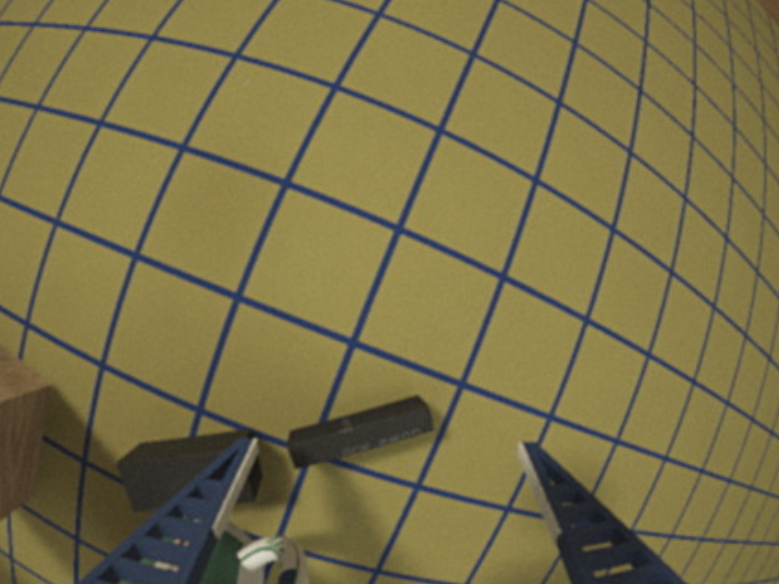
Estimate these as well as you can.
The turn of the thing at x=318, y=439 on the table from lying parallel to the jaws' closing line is 15 deg.
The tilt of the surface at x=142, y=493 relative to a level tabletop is 0 deg.
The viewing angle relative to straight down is 10 deg.
